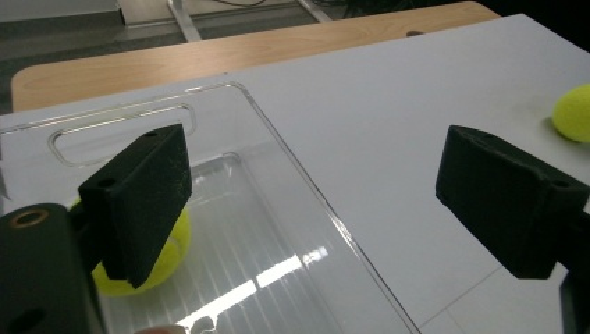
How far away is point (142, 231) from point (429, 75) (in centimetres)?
41.2

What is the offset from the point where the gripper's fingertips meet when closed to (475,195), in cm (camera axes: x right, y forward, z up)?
(4.5, -2.5, -1.2)

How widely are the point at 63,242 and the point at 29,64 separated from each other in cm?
169.3

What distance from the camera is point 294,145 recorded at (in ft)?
0.936

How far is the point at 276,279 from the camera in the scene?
20.6cm

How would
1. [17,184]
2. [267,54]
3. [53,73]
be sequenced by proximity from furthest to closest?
[267,54] > [53,73] > [17,184]

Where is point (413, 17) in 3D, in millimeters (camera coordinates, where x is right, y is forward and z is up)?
(218, 551, 275)

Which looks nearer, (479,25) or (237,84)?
(237,84)

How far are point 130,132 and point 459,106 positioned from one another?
1.195 feet

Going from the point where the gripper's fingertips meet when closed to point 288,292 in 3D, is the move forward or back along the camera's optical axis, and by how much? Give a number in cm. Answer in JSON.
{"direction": "forward", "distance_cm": 9.3}

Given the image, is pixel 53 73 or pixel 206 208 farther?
pixel 53 73

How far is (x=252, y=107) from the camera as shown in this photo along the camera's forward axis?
0.663ft

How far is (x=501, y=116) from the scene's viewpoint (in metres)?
0.367

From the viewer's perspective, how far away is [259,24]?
1.752 metres

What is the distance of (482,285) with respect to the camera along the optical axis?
0.746 ft

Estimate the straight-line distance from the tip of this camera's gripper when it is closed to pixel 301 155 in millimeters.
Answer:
171

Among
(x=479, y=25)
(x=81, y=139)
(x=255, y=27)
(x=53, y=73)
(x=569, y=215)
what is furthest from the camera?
(x=255, y=27)

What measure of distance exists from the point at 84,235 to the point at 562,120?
0.455 metres

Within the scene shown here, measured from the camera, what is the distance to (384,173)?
0.281m

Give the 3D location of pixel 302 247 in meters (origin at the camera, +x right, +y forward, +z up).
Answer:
(0.006, 0.223, -0.059)

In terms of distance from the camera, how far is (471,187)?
0.084 m

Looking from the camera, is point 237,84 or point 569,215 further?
point 237,84

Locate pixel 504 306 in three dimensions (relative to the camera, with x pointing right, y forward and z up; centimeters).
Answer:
(15.4, 22.0, -10.3)

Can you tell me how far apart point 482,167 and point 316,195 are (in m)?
0.093

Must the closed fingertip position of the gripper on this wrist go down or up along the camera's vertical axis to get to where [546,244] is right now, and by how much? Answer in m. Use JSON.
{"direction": "down", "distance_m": 0.022}

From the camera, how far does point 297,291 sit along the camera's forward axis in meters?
0.203

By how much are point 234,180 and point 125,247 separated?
18.3cm
